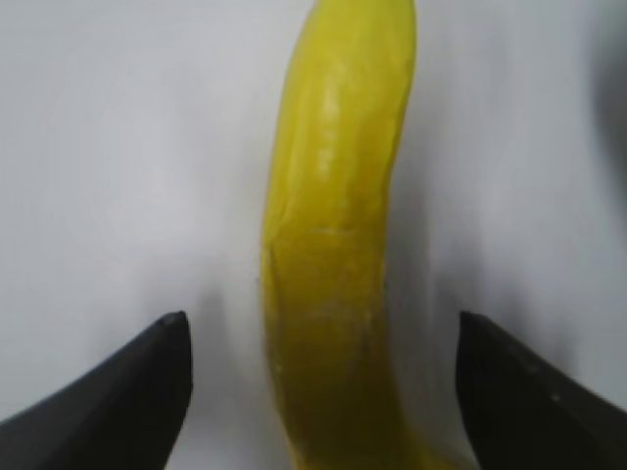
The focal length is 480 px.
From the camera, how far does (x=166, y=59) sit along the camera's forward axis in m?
0.141

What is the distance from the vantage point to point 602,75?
14.2cm

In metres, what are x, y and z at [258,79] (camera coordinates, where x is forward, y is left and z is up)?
(0.142, 0.017, 0.042)

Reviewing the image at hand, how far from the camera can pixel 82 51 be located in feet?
0.462

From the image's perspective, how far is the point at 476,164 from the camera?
0.473 ft

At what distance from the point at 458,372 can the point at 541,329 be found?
4.5 cm

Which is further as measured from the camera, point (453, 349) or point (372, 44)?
point (453, 349)

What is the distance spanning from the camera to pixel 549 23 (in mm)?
141

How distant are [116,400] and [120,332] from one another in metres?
0.072

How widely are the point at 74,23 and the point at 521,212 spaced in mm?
143

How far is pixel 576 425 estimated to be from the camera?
2.84 inches

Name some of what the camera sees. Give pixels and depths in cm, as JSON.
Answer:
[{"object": "banana", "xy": [333, 246], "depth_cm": 11.8}]

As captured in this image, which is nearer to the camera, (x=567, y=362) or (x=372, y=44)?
(x=372, y=44)

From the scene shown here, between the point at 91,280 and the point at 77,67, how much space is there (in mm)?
63

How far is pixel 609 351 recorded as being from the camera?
0.488ft

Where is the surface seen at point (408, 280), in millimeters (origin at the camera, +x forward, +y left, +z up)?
(147, -28, -18)

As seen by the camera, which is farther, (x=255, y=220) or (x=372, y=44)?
(x=255, y=220)

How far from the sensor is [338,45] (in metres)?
0.114
